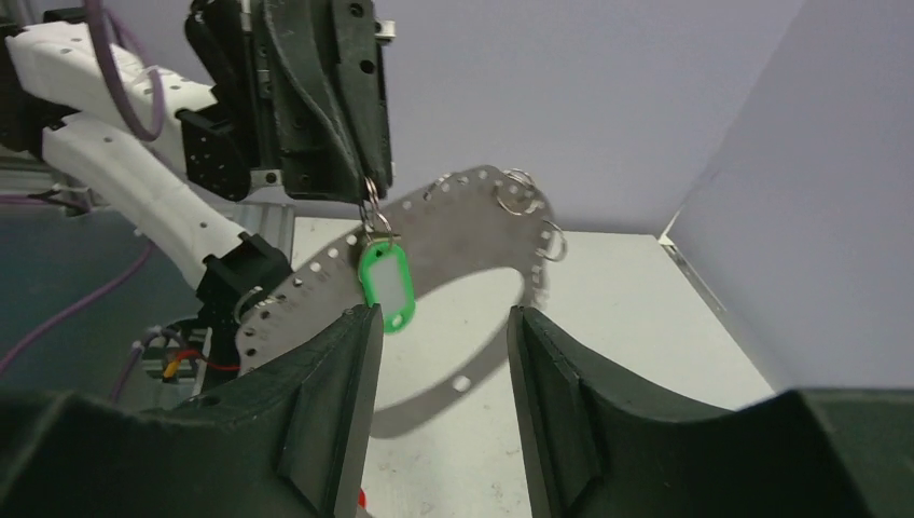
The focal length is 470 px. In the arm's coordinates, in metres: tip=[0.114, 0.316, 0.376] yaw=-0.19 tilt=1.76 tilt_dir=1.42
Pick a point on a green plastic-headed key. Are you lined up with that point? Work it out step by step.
Green plastic-headed key: at (387, 283)
Going straight down, the gripper lands: below the image
Offset right in the image: about -0.019 m
Offset up in the image: about 0.046 m
Image right, in the arm's axes = (cos(yaw), sin(yaw)) = (cos(-0.19), sin(-0.19)) = (0.982, -0.189)
Image up, in the arm's axes = (-sin(yaw), cos(yaw)) = (0.189, 0.982)
Move = offset right * image right + offset up * image up = -0.019 * (0.982, -0.189) + 0.046 * (0.189, 0.982) = (-0.010, 0.049) m
Target = tip + move = (0.114, 0.316) + (-0.010, 0.049) = (0.104, 0.365) m
Length of the move = sqrt((-0.010)^2 + 0.049^2) = 0.050 m
Lined up (within 0.02 m)? 0.050 >= 0.02, so no
